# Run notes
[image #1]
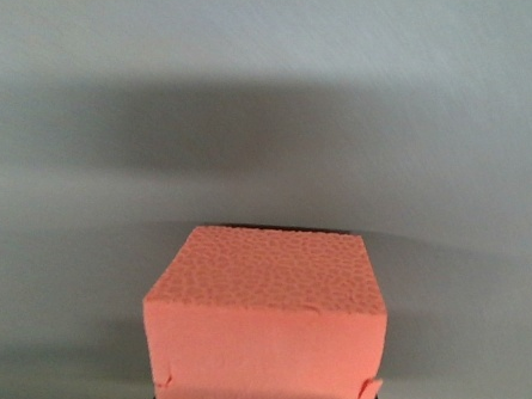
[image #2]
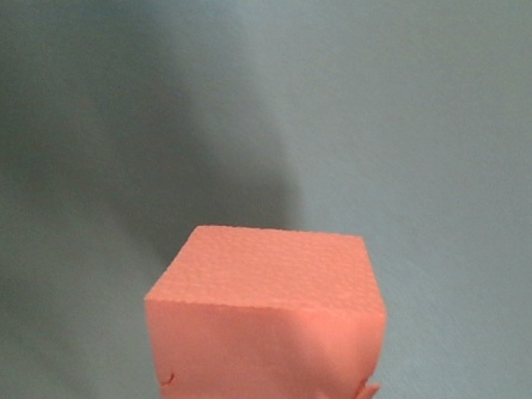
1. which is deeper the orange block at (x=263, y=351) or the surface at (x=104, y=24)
the surface at (x=104, y=24)
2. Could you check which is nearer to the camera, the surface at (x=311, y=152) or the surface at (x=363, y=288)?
the surface at (x=363, y=288)
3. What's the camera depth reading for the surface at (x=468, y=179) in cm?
24.1 cm
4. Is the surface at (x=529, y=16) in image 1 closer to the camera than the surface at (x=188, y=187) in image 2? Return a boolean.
true
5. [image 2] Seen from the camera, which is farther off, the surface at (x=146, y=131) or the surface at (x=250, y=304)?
the surface at (x=146, y=131)
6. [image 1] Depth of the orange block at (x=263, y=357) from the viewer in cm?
11.3 cm
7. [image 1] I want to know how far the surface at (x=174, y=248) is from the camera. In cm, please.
17.8 cm
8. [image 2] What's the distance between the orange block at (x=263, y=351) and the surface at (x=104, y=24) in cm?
18.5 cm
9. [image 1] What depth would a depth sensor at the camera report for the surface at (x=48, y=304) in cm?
18.8 cm
